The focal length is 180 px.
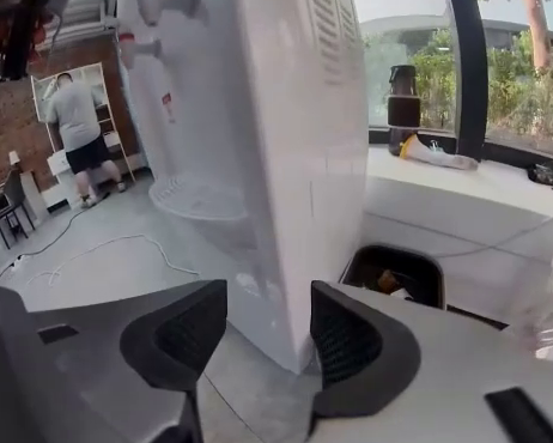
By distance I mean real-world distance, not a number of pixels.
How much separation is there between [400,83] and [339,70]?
36.6 centimetres

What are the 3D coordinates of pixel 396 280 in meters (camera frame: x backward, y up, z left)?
(-0.391, -0.147, -0.285)

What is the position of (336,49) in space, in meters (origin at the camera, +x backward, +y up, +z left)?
(-0.141, 0.182, -0.070)

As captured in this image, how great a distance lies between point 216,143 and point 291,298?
0.17 m

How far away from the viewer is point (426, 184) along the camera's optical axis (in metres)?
0.30

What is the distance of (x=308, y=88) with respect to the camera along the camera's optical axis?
12.0 centimetres

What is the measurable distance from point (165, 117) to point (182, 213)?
6.11 inches

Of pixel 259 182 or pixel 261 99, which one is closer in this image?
pixel 261 99

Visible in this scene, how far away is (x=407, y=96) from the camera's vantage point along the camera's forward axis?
34.7cm

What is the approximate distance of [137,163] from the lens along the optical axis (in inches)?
96.69

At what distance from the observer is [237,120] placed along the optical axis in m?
0.10

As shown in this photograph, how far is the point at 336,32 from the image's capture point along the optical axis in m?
0.13

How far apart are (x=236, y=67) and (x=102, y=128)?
3219 millimetres

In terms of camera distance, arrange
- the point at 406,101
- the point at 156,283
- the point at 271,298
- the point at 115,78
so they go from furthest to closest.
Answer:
the point at 115,78, the point at 156,283, the point at 406,101, the point at 271,298

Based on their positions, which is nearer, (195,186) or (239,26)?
(239,26)

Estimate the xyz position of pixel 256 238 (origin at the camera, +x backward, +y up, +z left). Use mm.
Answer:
(-153, -15, 17)

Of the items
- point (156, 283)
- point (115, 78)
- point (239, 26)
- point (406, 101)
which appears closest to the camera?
point (239, 26)

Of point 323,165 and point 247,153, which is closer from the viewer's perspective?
point 247,153

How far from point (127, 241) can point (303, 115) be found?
4.140ft

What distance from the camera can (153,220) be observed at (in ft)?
3.66

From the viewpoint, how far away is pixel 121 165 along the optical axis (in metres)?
1.97

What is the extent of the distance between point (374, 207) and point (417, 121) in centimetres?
27.6

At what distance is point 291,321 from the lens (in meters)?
0.21
